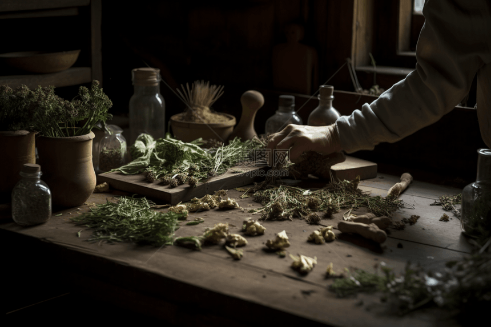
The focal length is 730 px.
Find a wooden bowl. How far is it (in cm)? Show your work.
Position in the image: (201, 129)
Edges: (172, 129), (233, 129)
Span in the image = 233 - 172 = 61 px
Real span ~ 12.8 cm
Depth = focal length * real span / span in the image = 730 * 12.8 / 61 = 153.2 cm
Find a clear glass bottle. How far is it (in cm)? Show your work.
Position in the image: (147, 104)
Edges: (146, 68), (147, 133)
Span in the image = sqrt((147 - 146)**2 + (133 - 68)**2) = 65 px
Real span ~ 14.0 cm
Depth = focal length * real span / span in the image = 730 * 14.0 / 65 = 157.2 cm
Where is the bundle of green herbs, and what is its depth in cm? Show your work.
Position in the image: (183, 159)
Edges: (108, 172), (263, 146)
Span in the image = sqrt((263 - 108)**2 + (172 - 146)**2) = 157 px
Real span ~ 29.8 cm
Depth = focal length * real span / span in the image = 730 * 29.8 / 157 = 138.6 cm
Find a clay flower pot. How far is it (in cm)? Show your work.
Position in the image: (67, 168)
Edges: (61, 137), (75, 206)
Span in the image = sqrt((75 - 61)**2 + (206 - 137)**2) = 70 px
Real span ~ 11.7 cm
Depth = focal length * real span / span in the image = 730 * 11.7 / 70 = 122.0 cm
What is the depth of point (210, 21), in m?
1.86
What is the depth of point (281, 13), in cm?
175.5
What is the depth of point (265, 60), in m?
1.80
